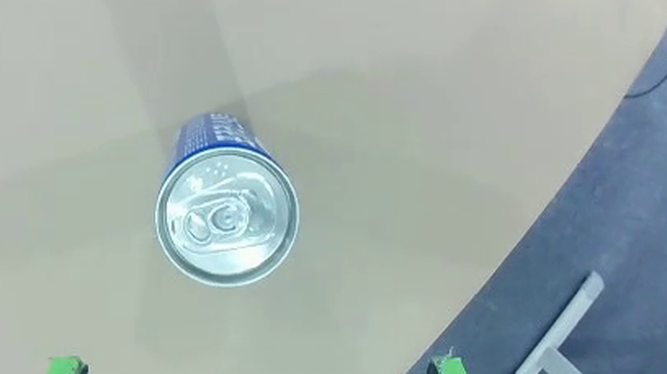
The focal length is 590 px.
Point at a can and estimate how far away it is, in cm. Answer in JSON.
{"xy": [228, 206], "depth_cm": 21.1}
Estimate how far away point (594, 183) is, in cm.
131.8
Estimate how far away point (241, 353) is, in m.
0.376
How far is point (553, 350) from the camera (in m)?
1.377
